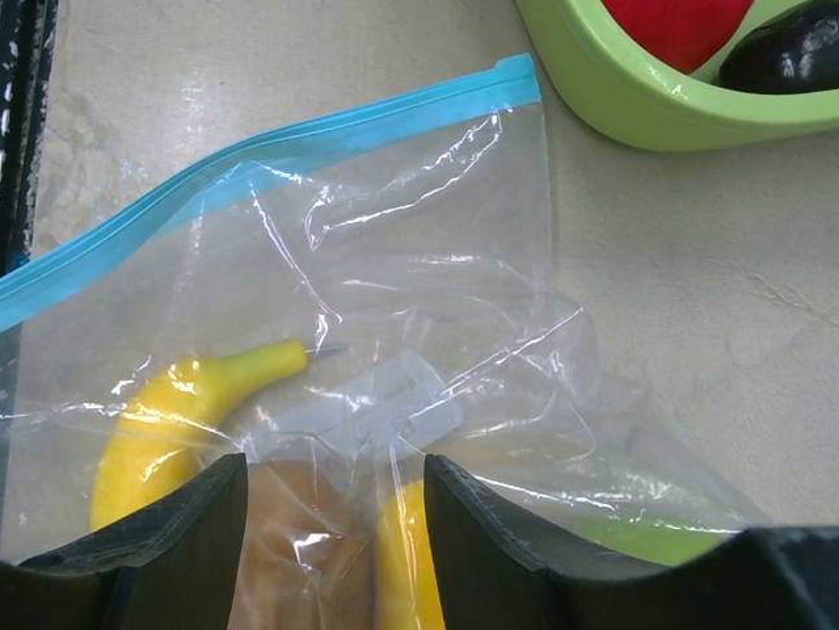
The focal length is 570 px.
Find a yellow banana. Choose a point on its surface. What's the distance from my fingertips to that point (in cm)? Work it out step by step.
Where the fingertips would meet: pixel (334, 462), depth ≈ 14.6 cm
Yellow banana: pixel (180, 406), depth ≈ 21.2 cm
Ahead = object depth - fingertip depth = 21.2 - 14.6 = 6.6 cm
Right of the fingertips ≈ -5.9 cm
Down from the fingertips ≈ -0.5 cm
Total distance = sqrt(ahead^2 + right^2 + down^2) = sqrt(6.6^2 + (-5.9)^2 + (-0.5)^2) = 8.9 cm
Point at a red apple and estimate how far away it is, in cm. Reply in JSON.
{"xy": [682, 29], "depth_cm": 18.3}
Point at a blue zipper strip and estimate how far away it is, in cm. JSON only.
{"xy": [501, 88], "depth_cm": 18.8}
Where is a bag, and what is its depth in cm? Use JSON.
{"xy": [350, 236], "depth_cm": 23.9}
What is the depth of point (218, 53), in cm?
25.3
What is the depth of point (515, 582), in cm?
6.9
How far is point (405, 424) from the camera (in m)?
0.228
